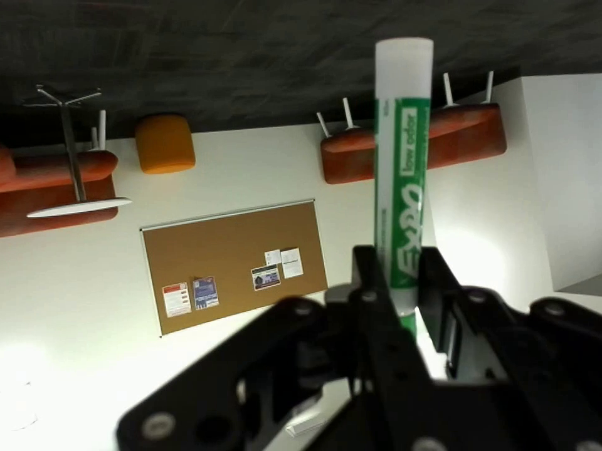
Q: I need the actual distance from pixel <543, 197> to pixel <451, 143>, not the on-screen one. Reply in plain English.
A: Roughly 0.99 metres in a straight line.
Q: how far pixel <208, 382> from pixel <568, 252>
Reply in plain English.
A: Somewhere around 4.79 metres.
Q: Where along the depth axis is pixel <276, 128>, counting from the camera? Reply in plain English.
A: I'd say 4.65 metres.
Q: I'm wondering how far pixel <276, 128> is from pixel <580, 121>. Reply in plain English.
A: That's roughly 2.96 metres.
Q: pixel <9, 431> vs pixel <580, 121>, which is further away
Reply in plain English.
A: I'd go with pixel <580, 121>.
Q: Checking: how far is pixel <451, 143> from my camera right now? Reply in plain English.
A: Its depth is about 4.52 metres.
